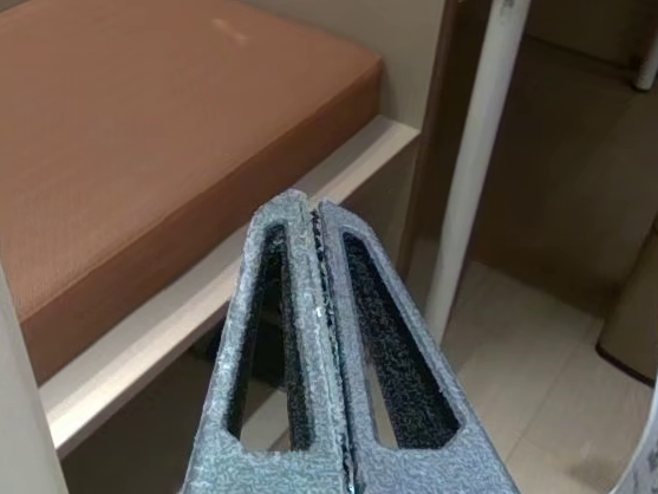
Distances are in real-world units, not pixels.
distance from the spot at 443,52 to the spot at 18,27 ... 502 millimeters.
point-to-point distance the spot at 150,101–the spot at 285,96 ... 143 millimeters.
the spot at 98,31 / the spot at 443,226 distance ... 508 millimeters.
